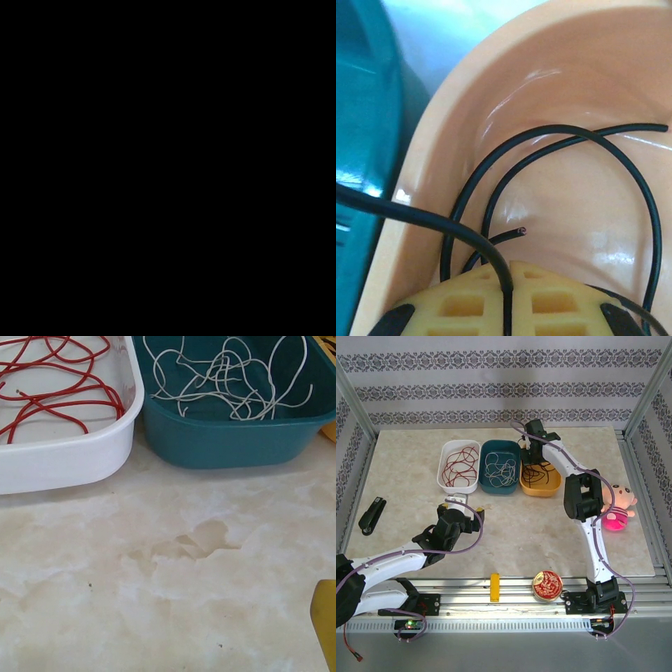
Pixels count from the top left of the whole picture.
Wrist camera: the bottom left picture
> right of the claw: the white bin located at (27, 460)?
No.
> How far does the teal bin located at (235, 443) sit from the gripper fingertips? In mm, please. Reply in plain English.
The Euclidean distance from the gripper fingertips to the teal bin located at (235, 443) is 164 millimetres.
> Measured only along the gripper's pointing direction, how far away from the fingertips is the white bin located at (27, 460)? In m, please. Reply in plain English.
The along-axis distance from the fingertips to the white bin located at (27, 460) works out to 0.113 metres.
